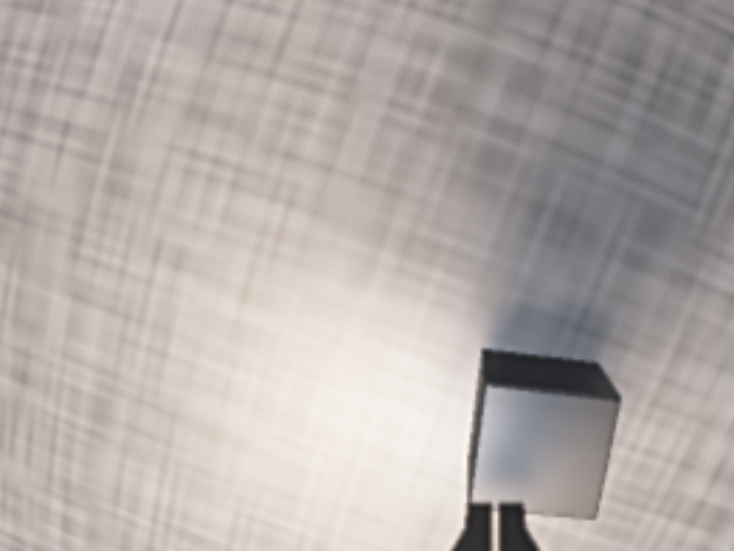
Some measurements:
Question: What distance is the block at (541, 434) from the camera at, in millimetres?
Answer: 165 mm

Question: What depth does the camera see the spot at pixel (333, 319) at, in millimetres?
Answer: 205 mm

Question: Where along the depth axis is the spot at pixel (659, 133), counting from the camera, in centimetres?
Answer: 18.3 cm

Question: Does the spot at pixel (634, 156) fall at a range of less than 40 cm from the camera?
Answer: yes

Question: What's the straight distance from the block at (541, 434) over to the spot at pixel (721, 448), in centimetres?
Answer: 7.6 cm

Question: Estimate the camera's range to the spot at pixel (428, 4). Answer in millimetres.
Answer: 188 mm

